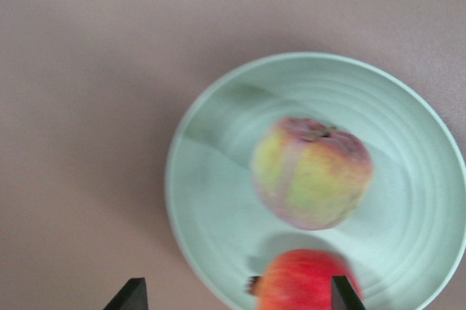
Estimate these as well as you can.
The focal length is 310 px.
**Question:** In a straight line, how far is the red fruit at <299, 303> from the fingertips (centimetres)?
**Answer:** Looks like 5.8 centimetres.

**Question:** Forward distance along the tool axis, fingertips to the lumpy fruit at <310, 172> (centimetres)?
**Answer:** 1.8 centimetres in the pointing direction.

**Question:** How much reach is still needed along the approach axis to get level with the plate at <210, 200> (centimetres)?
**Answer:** Around 11.5 centimetres to go.

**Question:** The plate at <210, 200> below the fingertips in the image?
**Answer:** No.

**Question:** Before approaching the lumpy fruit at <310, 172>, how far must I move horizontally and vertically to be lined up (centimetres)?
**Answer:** Slide 3.9 centimetres to the right and 5.6 centimetres up.

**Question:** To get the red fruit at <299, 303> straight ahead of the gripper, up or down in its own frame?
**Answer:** In gripper coordinates, the vertical direction toward the red fruit at <299, 303> is down.

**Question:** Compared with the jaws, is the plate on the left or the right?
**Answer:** I'm going with left.

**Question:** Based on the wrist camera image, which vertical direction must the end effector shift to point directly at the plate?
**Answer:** Up, as the camera sees it.

